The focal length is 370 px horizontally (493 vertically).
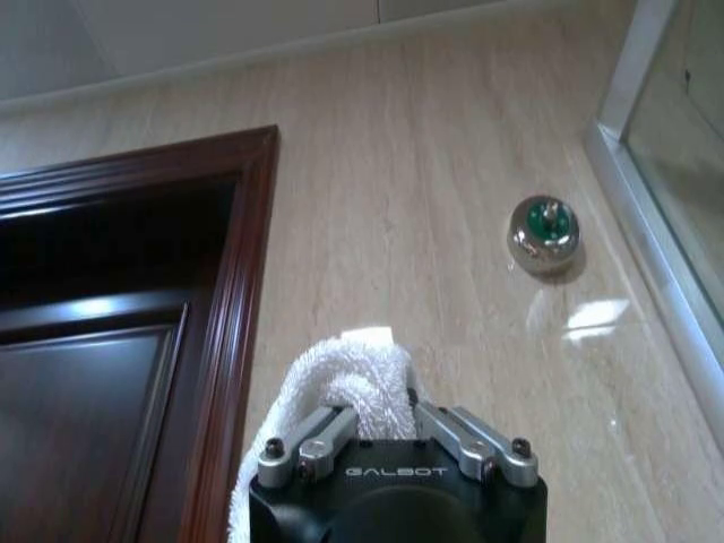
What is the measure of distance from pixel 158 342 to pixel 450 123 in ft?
1.894

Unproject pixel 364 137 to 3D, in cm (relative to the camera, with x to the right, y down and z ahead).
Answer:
(0.0, -19.0, 66.4)

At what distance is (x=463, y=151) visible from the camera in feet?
1.987

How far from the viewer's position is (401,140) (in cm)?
64.4

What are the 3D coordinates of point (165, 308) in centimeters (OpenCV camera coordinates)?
(-35.6, 4.1, 65.5)

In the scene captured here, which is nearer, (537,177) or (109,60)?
(537,177)

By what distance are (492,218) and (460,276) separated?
94 millimetres

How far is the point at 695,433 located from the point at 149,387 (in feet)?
2.297

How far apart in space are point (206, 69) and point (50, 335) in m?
0.521

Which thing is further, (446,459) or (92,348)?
(92,348)

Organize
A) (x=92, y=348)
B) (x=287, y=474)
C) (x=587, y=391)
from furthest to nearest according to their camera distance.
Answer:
(x=92, y=348)
(x=587, y=391)
(x=287, y=474)

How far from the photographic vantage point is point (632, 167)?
0.505 meters

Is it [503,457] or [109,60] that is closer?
[503,457]

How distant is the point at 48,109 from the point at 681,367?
4.124 ft

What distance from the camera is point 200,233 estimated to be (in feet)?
2.268

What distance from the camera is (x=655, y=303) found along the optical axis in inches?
16.77

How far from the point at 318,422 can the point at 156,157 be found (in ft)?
2.249

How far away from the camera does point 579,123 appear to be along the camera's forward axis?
60.1 cm

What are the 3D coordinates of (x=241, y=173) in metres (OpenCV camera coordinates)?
(-0.215, -0.136, 0.641)

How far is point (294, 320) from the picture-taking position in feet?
1.636

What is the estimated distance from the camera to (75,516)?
0.507 m

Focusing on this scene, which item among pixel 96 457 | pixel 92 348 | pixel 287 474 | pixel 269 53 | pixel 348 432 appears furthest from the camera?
pixel 269 53

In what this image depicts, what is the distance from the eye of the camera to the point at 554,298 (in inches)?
17.78
